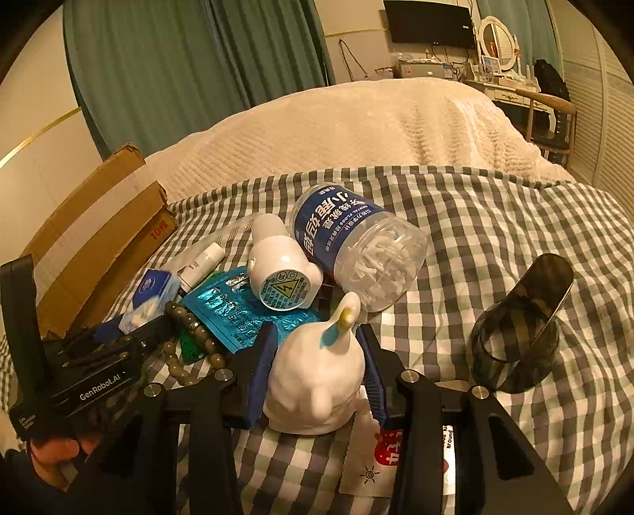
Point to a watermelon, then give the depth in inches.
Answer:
not in the image
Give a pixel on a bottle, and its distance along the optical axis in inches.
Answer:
(356, 246), 5.4 inches
